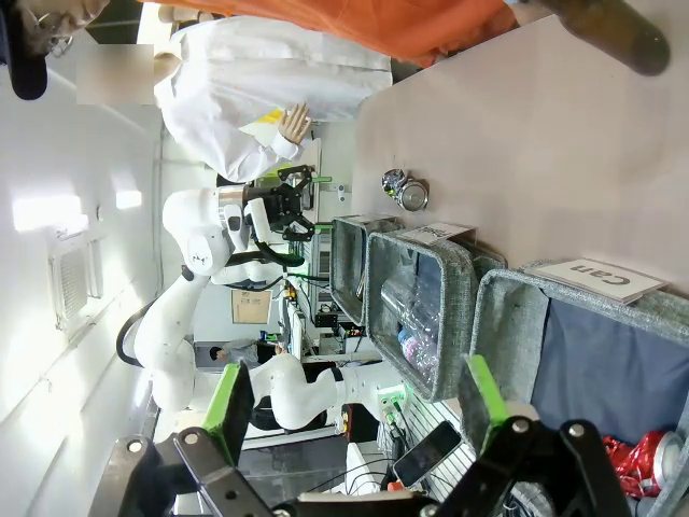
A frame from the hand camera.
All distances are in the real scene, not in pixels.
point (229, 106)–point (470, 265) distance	90 cm.
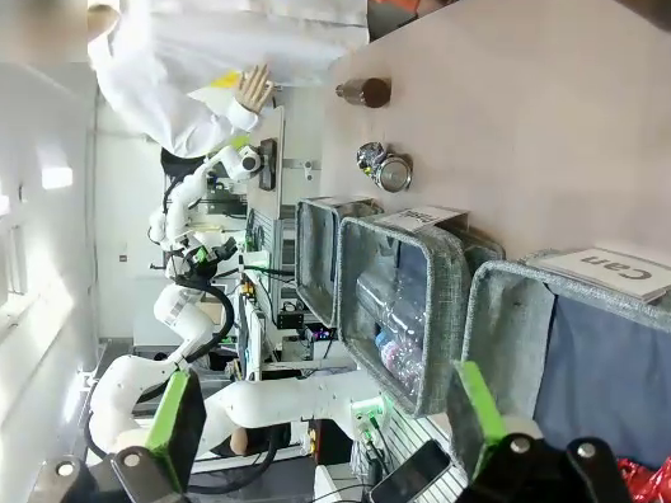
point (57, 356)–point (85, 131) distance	264 cm.
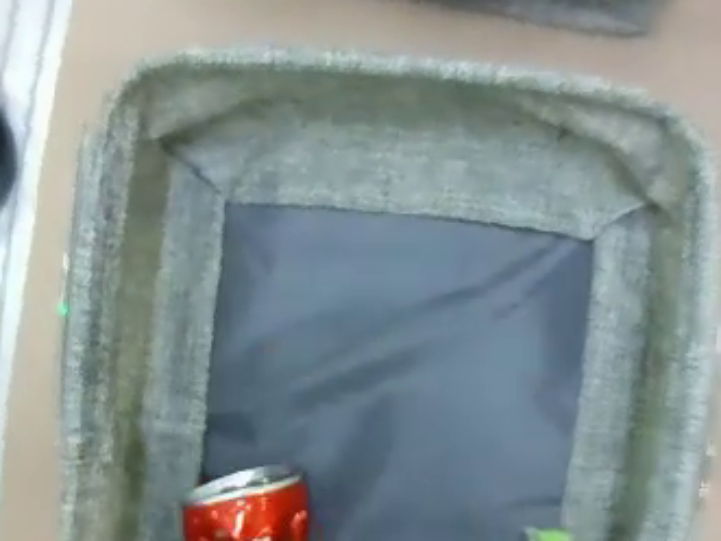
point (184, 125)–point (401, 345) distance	13 cm.
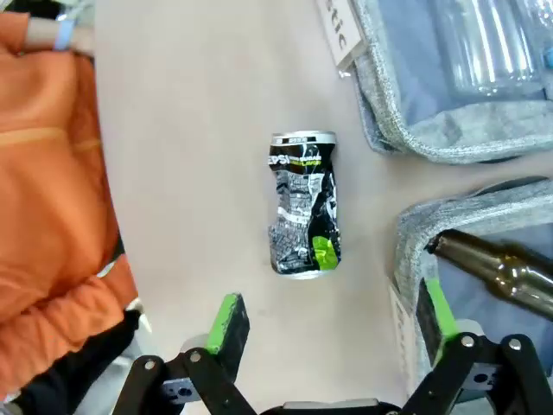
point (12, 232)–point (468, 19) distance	53 cm.
